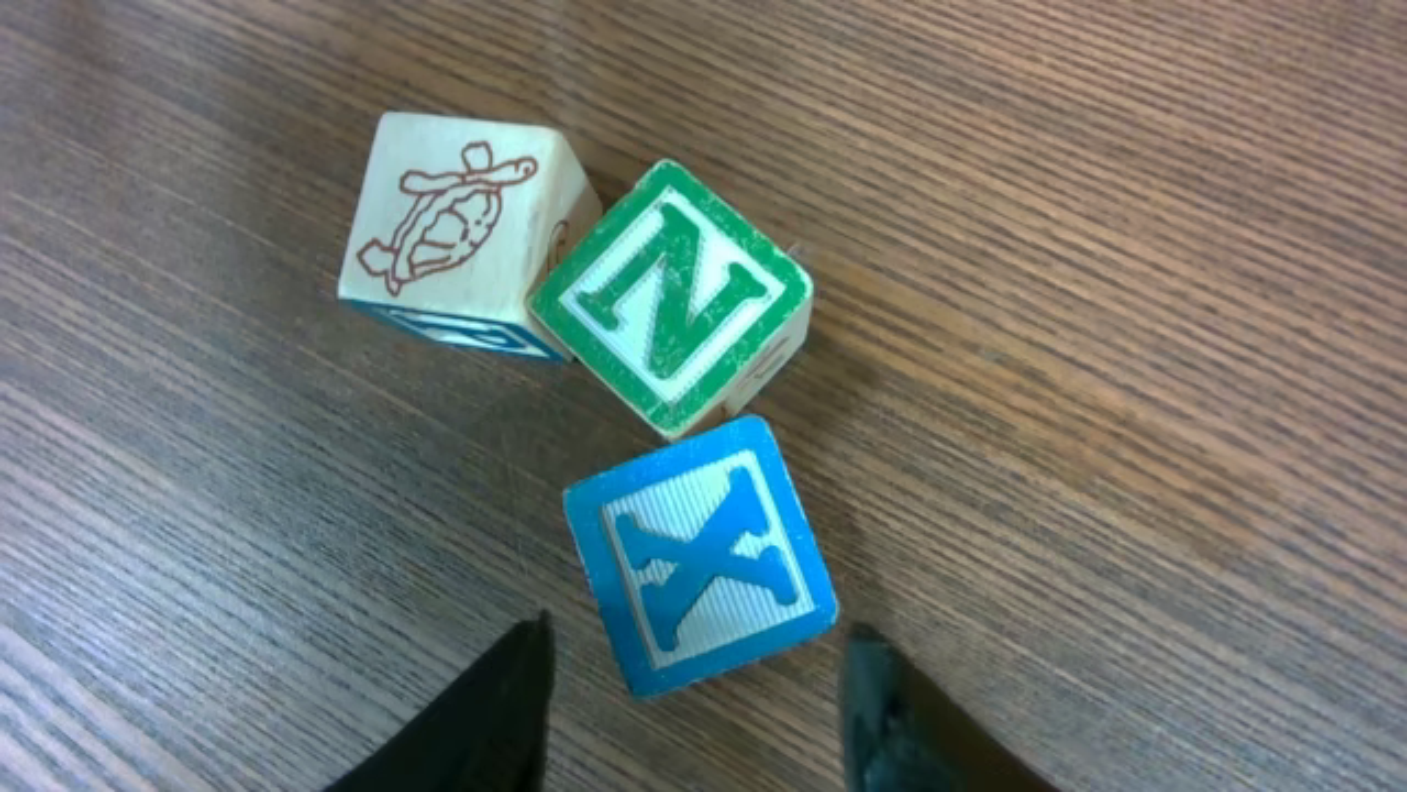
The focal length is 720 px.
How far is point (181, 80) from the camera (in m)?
0.149
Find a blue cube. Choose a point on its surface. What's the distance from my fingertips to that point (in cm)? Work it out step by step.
Where the fingertips would meet: pixel (695, 655), depth ≈ 9.5 cm
Blue cube: pixel (695, 542), depth ≈ 9.4 cm
Forward = object depth - fingertip depth = 9.4 - 9.5 = -0.1 cm
Right of the fingertips ≈ 0.0 cm
Down from the fingertips ≈ -1.5 cm
Total distance = √(forward² + right² + down²) = √((-0.1)² + 0.0² + (-1.5)²) = 1.5 cm
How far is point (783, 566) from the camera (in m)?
0.092
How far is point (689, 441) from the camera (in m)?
0.096
